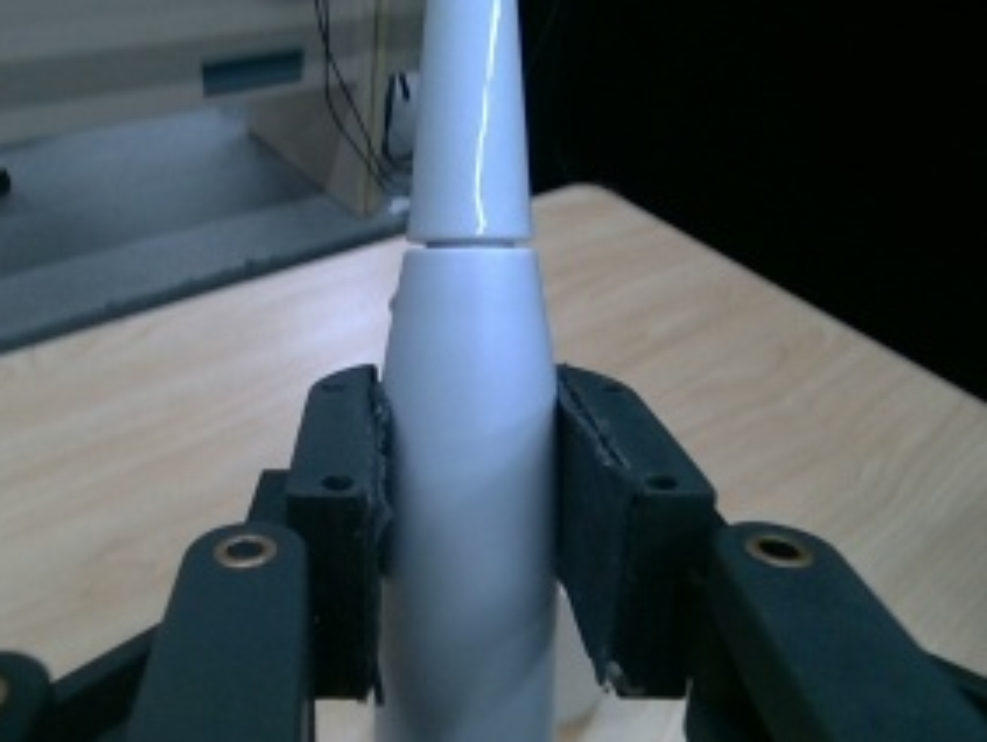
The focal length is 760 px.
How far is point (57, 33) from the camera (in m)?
1.26
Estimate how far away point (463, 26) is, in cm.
9.6
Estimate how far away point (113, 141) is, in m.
2.08
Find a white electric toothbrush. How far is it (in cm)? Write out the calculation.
Pixel: (463, 733)
Opposite edges: (386, 387), (554, 390)
Apparent span = √((554 - 386)² + (390 - 387)²) = 168 px
True span ≈ 2.1 cm
Depth = focal length · true span / apparent span = 760 · 2.1 / 168 = 9.5 cm
